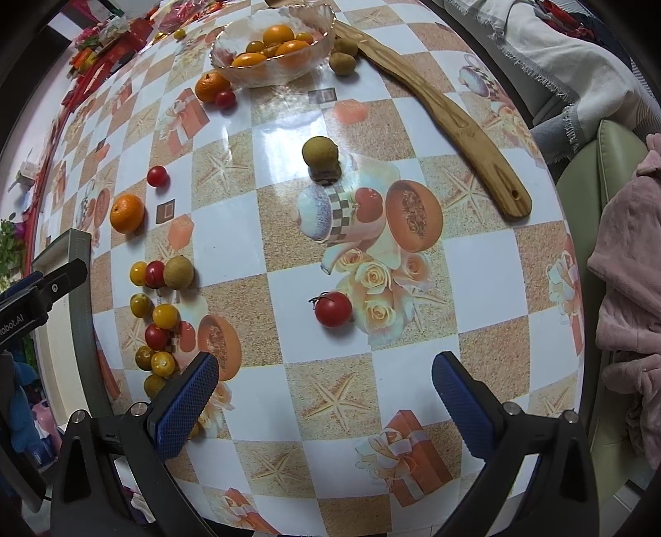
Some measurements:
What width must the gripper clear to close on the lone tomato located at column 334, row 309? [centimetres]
2.3 centimetres
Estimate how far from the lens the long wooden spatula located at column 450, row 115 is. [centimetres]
15.2 centimetres
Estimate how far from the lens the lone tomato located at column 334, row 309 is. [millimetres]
153 millimetres
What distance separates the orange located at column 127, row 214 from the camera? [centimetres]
17.6 centimetres
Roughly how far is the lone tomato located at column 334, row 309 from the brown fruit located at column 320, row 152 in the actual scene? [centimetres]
10.4 centimetres
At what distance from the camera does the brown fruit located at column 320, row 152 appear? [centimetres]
15.5 centimetres
